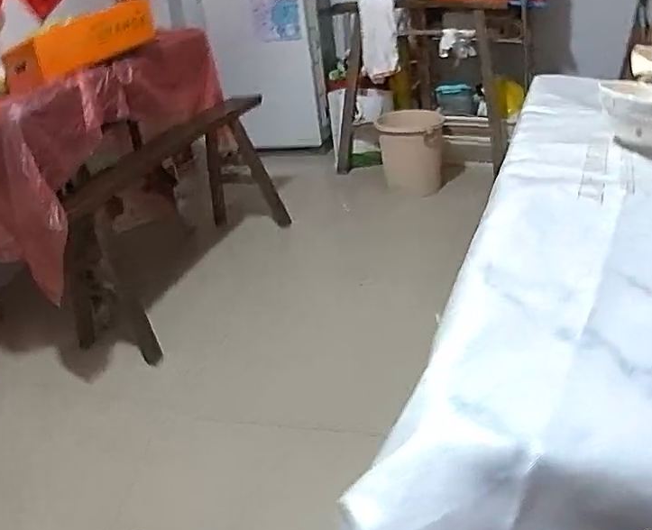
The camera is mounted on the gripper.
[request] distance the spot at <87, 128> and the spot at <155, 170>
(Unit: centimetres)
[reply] Around 85.4 cm.
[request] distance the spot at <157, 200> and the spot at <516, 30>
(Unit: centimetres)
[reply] Around 160.7 cm.
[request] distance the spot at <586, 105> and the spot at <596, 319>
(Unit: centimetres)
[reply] Around 47.7 cm.
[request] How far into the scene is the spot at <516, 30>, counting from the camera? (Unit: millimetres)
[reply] I'd estimate 2061 mm.
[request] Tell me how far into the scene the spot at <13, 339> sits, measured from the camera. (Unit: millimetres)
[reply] Close to 1723 mm.
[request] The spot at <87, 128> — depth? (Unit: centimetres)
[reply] 132.8 cm from the camera.
